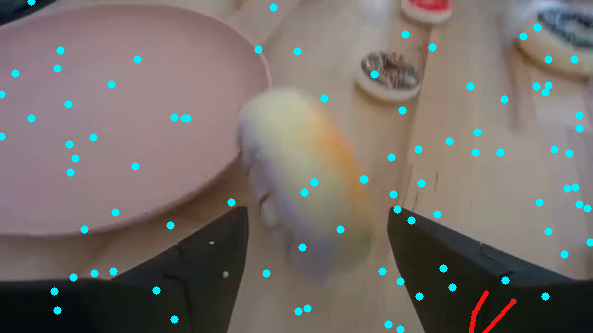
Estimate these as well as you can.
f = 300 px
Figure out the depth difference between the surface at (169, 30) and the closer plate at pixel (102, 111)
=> 0.044 meters.
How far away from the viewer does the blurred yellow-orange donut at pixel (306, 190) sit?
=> 0.099 meters.
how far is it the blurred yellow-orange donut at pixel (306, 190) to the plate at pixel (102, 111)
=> 0.168 meters.
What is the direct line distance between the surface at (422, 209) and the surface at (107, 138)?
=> 0.195 meters.
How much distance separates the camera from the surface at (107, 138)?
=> 0.184 meters.
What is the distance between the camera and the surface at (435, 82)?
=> 0.252 meters.
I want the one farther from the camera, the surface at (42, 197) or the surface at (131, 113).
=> The surface at (131, 113).
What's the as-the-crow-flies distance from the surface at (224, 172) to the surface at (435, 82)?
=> 0.191 meters.
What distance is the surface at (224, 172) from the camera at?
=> 0.181 meters.
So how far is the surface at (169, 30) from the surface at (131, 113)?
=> 0.087 meters.
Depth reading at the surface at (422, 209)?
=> 0.179 meters.
